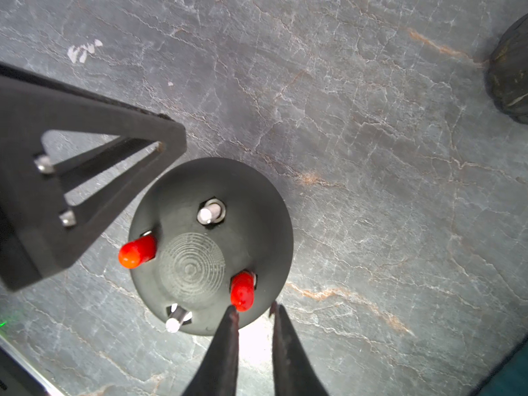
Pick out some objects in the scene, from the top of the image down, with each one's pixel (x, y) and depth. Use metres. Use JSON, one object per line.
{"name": "metal bolt", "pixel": [43, 163], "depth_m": 0.072}
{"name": "metal bolt", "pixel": [213, 211], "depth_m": 0.116}
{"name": "red cap", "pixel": [133, 254], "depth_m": 0.105}
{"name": "black round disc", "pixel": [193, 267], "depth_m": 0.116}
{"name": "metal bolt", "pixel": [178, 315], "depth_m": 0.116}

